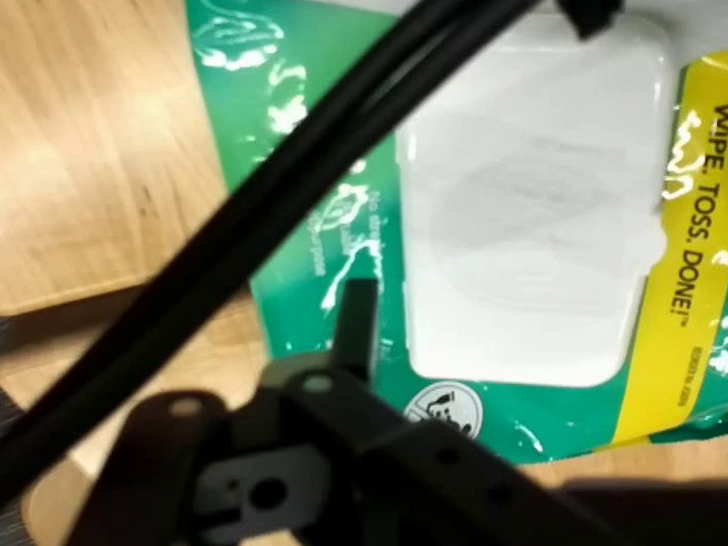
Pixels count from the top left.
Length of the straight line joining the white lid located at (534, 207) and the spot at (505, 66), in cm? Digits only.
3.6

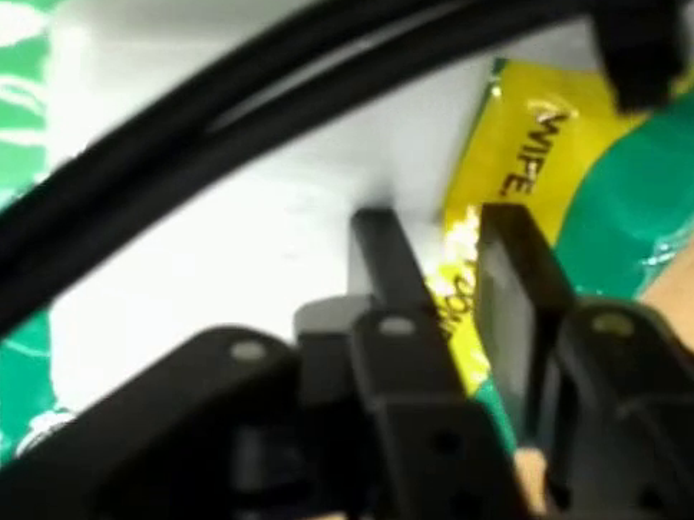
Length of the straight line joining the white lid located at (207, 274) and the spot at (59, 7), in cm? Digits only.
5.7

